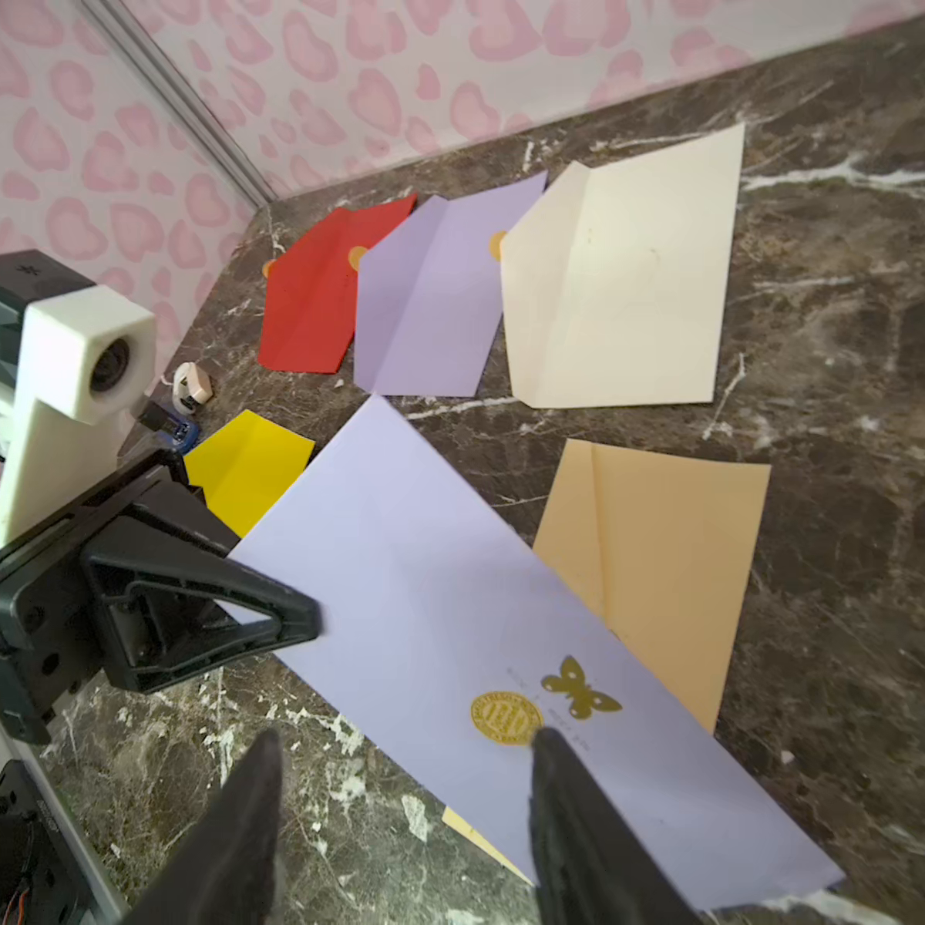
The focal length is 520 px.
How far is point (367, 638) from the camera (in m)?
0.18
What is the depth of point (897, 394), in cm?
25.3
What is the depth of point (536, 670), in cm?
17.1
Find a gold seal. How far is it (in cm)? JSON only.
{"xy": [508, 718], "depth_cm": 18.2}
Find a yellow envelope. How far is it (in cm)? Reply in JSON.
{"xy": [647, 534], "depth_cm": 28.7}
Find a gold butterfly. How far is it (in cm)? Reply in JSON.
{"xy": [570, 685], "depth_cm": 16.9}
